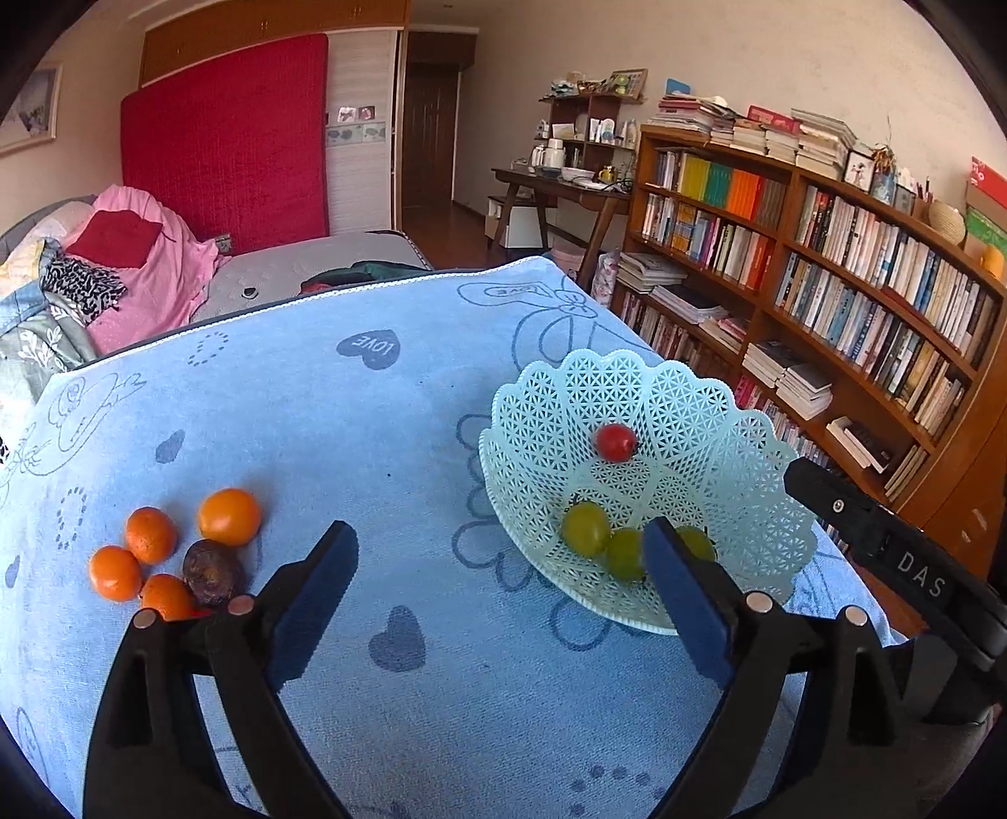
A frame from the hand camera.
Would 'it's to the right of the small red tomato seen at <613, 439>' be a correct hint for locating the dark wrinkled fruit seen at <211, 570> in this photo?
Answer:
no
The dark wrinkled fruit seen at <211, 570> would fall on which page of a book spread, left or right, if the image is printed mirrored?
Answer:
right
